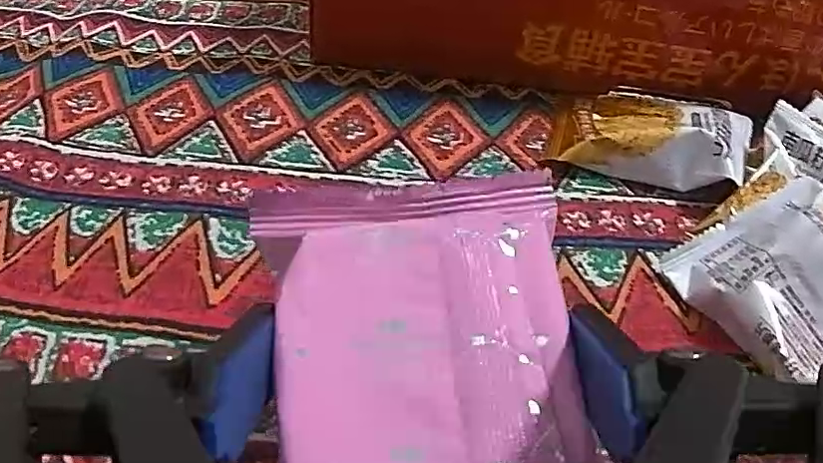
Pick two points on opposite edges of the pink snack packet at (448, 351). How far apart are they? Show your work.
Actual size ≈ 5.6 cm
Edge pixels: (275, 364), (571, 343)
Apparent size = √((571 − 275)² + (364 − 343)²) = 297 px
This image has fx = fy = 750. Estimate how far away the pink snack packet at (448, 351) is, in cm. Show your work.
Distance = focal length × actual size ÷ apparent size = 750 × 5.6 ÷ 297 = 14.1 cm
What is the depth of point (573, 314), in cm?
14.1
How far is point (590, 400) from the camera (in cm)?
12.3
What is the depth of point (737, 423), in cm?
8.4
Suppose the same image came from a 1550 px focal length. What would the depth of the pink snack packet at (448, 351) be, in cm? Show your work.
Distance = focal length × actual size ÷ apparent size = 1550 × 5.6 ÷ 297 = 29.2 cm
